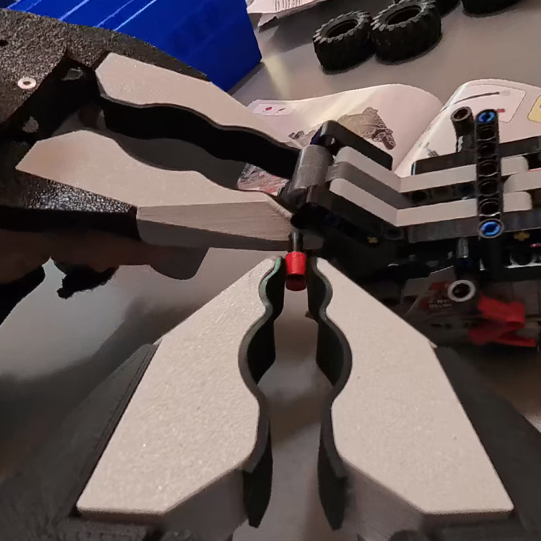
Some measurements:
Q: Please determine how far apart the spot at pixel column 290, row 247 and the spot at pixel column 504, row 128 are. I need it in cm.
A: around 17.3 centimeters
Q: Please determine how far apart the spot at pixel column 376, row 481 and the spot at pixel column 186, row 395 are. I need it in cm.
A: around 3.7 centimeters
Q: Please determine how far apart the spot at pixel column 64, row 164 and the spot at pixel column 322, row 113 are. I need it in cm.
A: around 24.2 centimeters
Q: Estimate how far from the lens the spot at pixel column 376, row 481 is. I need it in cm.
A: around 6.4 centimeters
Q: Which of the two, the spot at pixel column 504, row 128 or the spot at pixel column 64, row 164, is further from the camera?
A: the spot at pixel column 504, row 128
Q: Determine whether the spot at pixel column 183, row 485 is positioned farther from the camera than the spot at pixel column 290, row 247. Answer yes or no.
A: no
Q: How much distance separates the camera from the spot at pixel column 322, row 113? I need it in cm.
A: around 35.0 centimeters
